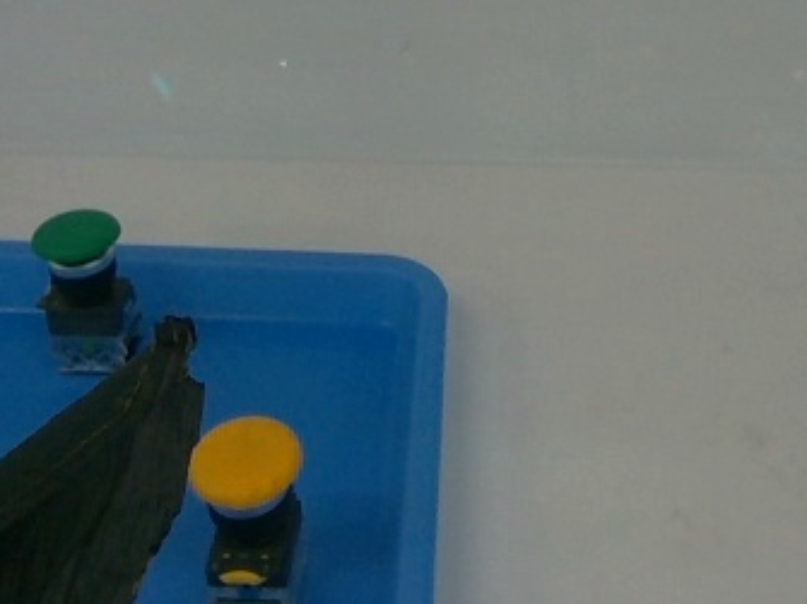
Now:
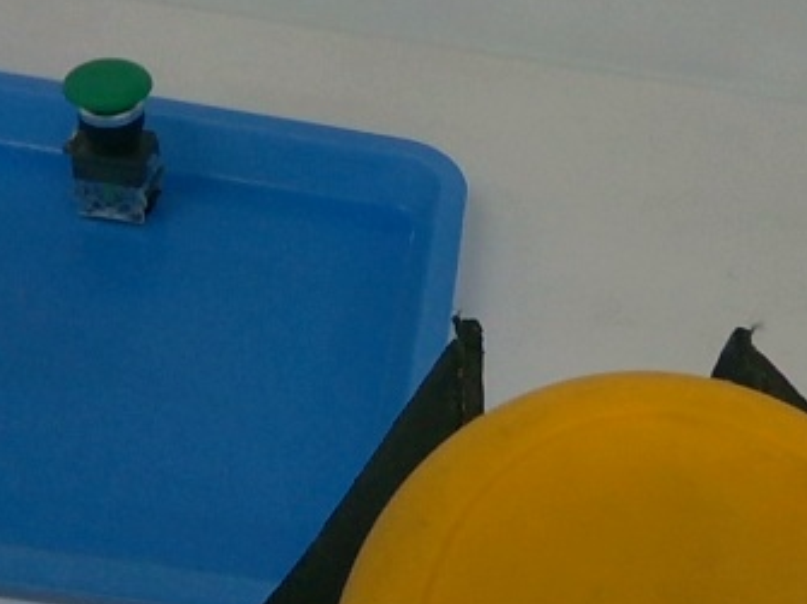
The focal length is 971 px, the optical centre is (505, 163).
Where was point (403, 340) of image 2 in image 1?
[397, 456]
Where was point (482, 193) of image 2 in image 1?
[466, 298]
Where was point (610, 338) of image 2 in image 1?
[610, 427]
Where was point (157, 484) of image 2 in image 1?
out of view
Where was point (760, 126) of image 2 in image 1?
[738, 198]
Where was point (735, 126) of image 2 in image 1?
[714, 201]
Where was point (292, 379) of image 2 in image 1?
hidden
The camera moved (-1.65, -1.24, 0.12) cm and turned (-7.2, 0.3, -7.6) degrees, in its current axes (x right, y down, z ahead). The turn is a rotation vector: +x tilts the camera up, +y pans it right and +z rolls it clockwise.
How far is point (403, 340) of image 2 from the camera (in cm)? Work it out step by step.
In image 1: (397, 456)
Lens distortion: small
Corrected for the turn = (397, 456) rotated by (7.2, -0.3, 7.6) degrees = (366, 311)
Parallax in x = 366 - 403 = -37 px
Pixels from centre = 366 - 505 = -139 px
Depth = (focal length · move right - pixels from centre · move ahead) / parallax = (971 · (-1.65) - (-139) · 0.12) / (-37) = (-1602.15 - (-16.68)) / (-37) = -1585.47 / (-37) = 42.9 cm
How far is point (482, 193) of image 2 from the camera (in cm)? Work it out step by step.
In image 1: (466, 298)
Lens distortion: small
Corrected for the turn = (466, 298) rotated by (7.2, -0.3, 7.6) degrees = (452, 169)
Parallax in x = 452 - 482 = -30 px
Pixels from centre = 452 - 505 = -53 px
Depth = (focal length · move right - pixels from centre · move ahead) / parallax = (971 · (-1.65) - (-53) · 0.12) / (-30) = (-1602.15 - (-6.36)) / (-30) = -1595.79 / (-30) = 53.2 cm
